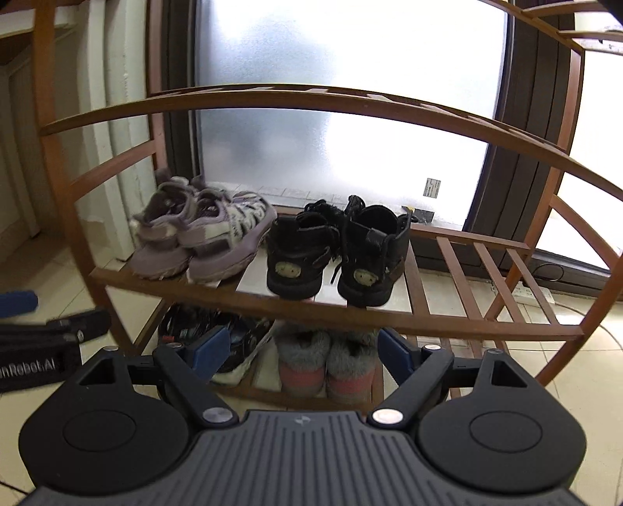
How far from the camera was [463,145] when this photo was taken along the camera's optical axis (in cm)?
58.2

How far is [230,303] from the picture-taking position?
11.09 inches

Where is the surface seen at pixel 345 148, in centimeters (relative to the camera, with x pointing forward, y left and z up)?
(65.0, -9.9, 26.8)

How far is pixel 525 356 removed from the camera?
1.679 feet

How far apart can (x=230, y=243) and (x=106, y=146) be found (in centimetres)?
52.9

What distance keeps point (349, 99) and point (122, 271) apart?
315 mm

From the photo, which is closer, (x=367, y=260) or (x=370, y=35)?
(x=367, y=260)

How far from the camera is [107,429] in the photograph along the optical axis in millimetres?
44

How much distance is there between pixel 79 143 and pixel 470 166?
1057 mm

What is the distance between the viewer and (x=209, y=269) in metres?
0.298

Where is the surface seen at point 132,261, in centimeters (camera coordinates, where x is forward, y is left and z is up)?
(30.7, 20.4, -0.1)

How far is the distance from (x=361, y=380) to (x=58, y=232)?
3.668ft

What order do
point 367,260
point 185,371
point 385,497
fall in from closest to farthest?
1. point 385,497
2. point 185,371
3. point 367,260

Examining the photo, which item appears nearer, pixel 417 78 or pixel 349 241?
pixel 349 241

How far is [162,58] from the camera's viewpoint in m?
0.531

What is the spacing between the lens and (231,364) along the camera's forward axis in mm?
399

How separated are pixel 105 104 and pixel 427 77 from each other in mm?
744

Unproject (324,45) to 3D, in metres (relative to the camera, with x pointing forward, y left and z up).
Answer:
(0.512, -0.046, 0.477)

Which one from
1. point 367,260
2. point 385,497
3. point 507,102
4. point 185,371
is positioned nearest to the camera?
point 385,497

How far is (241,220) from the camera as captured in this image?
0.332m

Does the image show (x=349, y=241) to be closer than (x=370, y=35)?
Yes

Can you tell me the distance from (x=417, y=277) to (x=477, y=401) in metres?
0.303

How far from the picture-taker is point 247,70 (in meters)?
0.569
